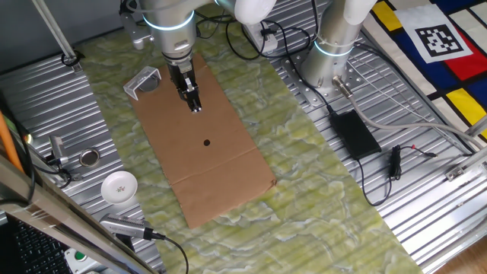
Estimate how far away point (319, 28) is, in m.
1.049
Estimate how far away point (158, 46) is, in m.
0.734
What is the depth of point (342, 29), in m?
0.986
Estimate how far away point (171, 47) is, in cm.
72.5
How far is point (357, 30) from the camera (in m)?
1.007
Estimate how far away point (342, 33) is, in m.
1.000
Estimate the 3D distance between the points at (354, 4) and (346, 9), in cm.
2.9
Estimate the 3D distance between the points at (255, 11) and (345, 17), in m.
0.416
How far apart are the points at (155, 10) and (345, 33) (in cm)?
57.9
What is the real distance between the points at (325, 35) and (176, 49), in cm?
50.0
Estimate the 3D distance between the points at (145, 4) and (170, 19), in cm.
5.0
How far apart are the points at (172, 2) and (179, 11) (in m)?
0.027
